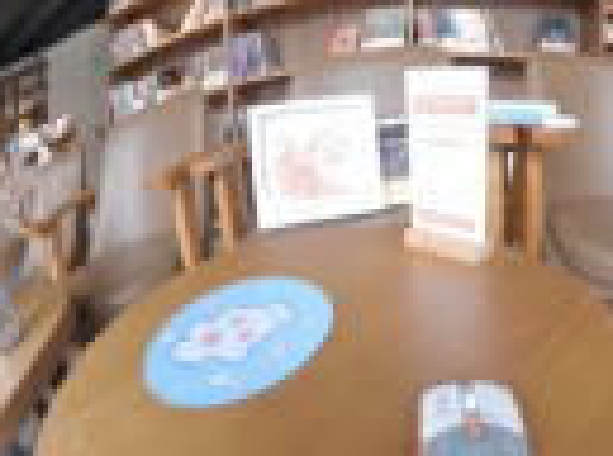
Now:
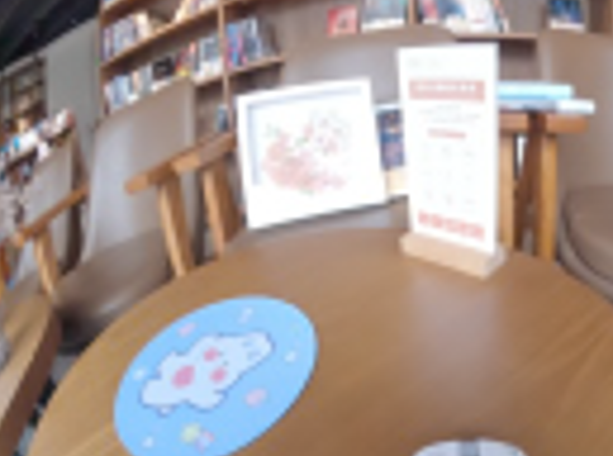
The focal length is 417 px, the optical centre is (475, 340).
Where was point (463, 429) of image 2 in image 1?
[459, 373]
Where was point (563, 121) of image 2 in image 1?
[547, 134]
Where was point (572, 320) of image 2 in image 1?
[549, 296]
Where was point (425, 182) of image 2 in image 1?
[426, 183]
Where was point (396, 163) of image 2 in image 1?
[396, 173]
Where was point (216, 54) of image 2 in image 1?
[220, 66]
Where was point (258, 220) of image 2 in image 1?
[267, 222]
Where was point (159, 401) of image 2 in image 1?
[188, 358]
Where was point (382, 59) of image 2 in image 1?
[385, 76]
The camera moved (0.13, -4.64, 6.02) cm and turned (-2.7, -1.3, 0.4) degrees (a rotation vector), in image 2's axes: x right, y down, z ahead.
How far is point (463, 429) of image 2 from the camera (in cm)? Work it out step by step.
In image 1: (459, 373)
Lens distortion: small
Corrected for the turn = (459, 373) rotated by (2.7, 1.3, -0.4) degrees = (469, 353)
Parallax in y = 353 - 429 = -76 px
Pixels from centre = 353 - 340 = 13 px
Depth = (focal length * move down - pixels from centre * move ahead) / parallax = (417 * (-4.64) - 13 * 6.02) / (-76) = (-1934.88 - 78.26) / (-76) = -2013.14 / (-76) = 26.5 cm
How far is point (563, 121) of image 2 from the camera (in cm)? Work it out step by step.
In image 1: (547, 134)
Lens distortion: too large to triangulate
Depth ≈ 59.4 cm
